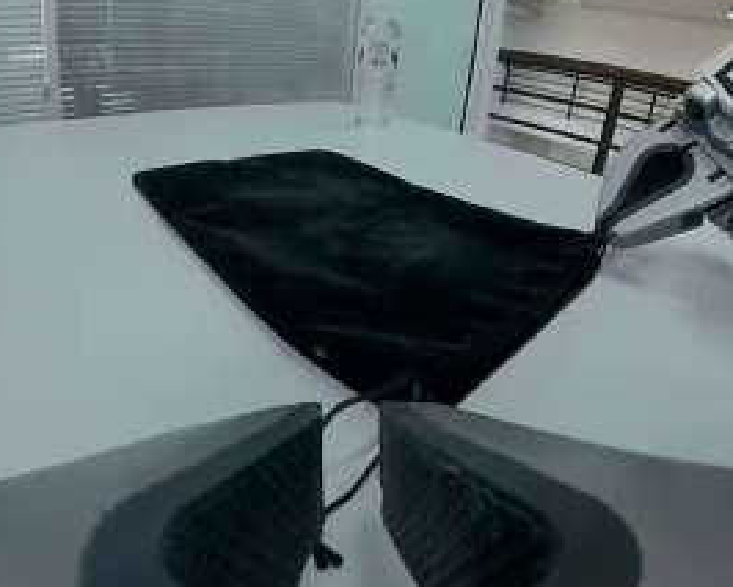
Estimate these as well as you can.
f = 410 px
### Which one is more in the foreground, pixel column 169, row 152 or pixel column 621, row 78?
Pixel column 169, row 152.

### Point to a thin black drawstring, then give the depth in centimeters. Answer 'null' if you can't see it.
column 354, row 489, 14.9 centimeters

